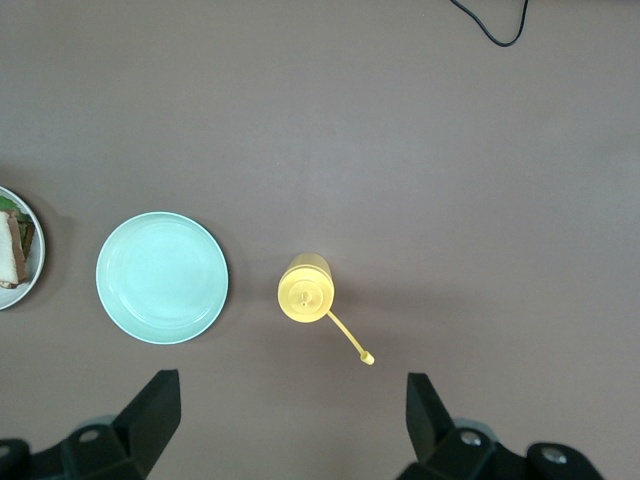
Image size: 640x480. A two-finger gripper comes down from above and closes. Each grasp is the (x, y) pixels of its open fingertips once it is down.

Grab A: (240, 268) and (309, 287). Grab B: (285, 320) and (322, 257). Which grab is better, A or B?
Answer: B

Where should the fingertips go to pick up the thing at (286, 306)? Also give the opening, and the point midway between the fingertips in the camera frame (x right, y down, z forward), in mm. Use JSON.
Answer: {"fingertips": [[272, 279], [340, 302]], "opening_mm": 83, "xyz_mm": [-18, 56, 446]}

